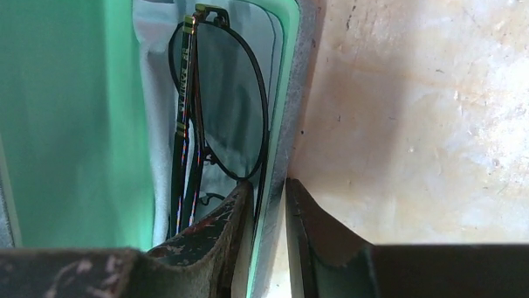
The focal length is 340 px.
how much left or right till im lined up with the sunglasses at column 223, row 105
Left: 2.0 centimeters
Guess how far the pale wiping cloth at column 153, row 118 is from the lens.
About 14.6 centimeters
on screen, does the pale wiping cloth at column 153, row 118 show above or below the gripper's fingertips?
Above
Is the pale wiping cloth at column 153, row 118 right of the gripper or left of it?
Left
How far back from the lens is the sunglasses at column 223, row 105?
About 14.3 centimeters
